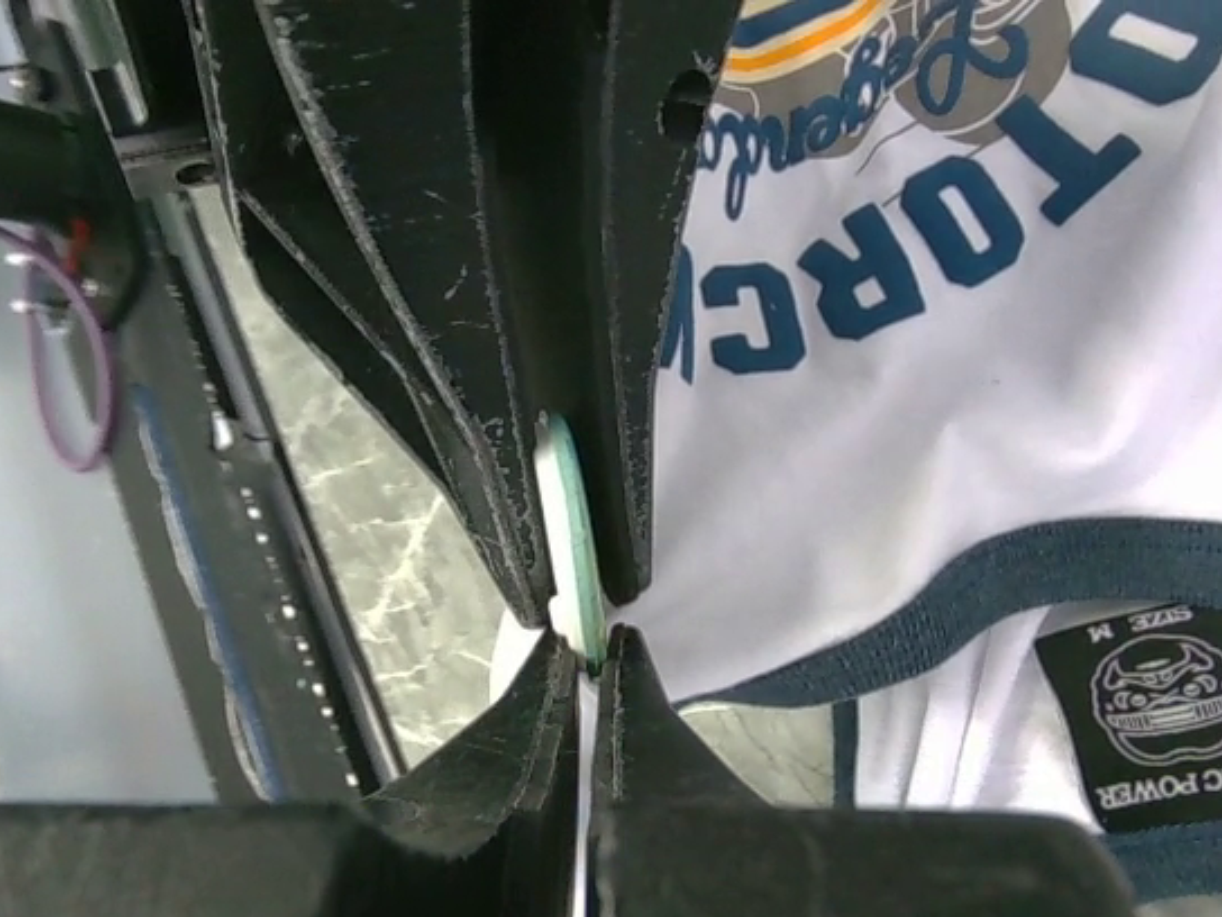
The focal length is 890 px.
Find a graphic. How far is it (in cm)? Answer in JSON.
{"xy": [1169, 695], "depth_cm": 16.9}
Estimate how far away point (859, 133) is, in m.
0.188
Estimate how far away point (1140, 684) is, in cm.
17.2
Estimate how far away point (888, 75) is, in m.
0.183
